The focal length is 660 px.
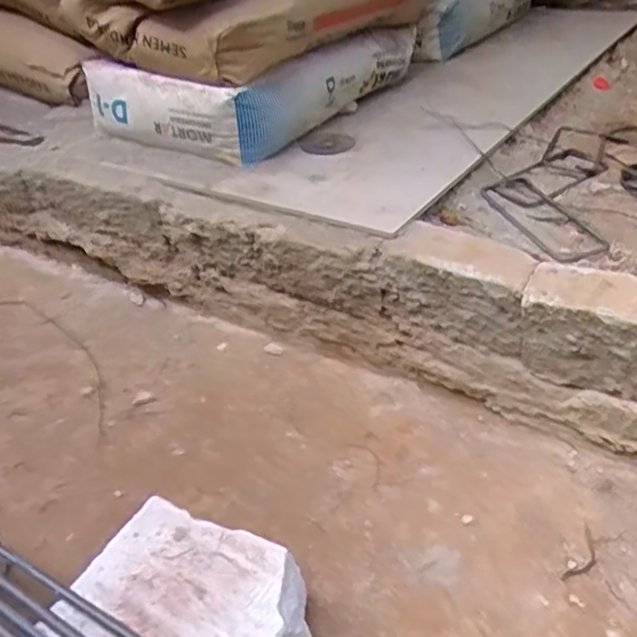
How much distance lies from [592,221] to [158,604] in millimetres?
679

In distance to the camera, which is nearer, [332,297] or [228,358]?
[332,297]

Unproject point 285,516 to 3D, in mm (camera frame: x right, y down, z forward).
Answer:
(-37, 219, 727)

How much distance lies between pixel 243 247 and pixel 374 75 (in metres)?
0.464

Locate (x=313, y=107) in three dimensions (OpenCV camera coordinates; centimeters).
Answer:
(-0.8, -33.3, 104.0)

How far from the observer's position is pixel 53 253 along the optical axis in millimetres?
1236

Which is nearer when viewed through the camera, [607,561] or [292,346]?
[607,561]

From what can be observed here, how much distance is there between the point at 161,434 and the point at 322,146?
49.7 centimetres

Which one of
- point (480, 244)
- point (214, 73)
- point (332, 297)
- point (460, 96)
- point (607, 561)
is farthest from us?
point (460, 96)

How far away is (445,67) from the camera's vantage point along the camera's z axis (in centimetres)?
132.3

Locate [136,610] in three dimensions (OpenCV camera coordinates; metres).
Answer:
(-0.156, 0.250, 0.564)

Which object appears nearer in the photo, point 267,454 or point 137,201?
point 267,454

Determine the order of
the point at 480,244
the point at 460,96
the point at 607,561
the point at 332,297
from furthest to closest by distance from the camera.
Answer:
the point at 460,96, the point at 332,297, the point at 480,244, the point at 607,561

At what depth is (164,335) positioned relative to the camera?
1.033 metres

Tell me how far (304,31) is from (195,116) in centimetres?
19.7

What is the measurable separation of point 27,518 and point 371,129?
753 millimetres

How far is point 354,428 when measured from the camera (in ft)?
2.652

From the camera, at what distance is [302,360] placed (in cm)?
92.8

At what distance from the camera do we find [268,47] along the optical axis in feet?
2.976

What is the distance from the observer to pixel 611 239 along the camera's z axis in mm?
817

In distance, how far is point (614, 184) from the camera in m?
0.929

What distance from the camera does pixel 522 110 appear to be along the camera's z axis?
113.3 cm

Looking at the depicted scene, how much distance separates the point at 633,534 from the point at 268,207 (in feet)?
1.865
